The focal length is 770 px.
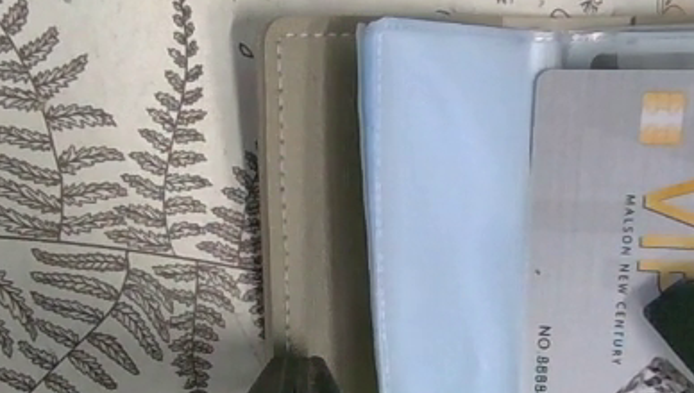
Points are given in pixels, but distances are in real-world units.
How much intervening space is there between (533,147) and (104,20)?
0.094 meters

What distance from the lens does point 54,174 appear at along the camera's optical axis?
0.127 m

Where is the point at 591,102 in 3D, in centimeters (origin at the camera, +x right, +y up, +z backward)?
(5.2, 2.0, -17.1)

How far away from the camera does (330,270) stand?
149mm

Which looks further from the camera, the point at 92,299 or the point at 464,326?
the point at 464,326

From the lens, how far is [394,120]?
14.3 centimetres

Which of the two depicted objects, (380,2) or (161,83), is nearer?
(161,83)

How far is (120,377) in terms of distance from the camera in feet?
0.436

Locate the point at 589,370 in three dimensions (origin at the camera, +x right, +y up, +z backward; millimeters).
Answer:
(55, -40, -173)

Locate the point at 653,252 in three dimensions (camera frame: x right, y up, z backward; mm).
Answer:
(67, -13, -171)

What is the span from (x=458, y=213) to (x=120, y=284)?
67mm

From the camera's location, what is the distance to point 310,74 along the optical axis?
0.477ft

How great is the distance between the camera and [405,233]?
14.6 centimetres

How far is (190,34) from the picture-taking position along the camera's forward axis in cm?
13.9

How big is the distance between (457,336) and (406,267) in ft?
0.071

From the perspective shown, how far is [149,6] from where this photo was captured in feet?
0.441

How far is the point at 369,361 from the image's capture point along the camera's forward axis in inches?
6.05

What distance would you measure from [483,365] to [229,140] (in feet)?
0.235

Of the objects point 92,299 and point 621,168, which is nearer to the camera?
point 92,299

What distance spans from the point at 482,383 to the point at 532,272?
0.028 m

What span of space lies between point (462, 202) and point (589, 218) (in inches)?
1.34
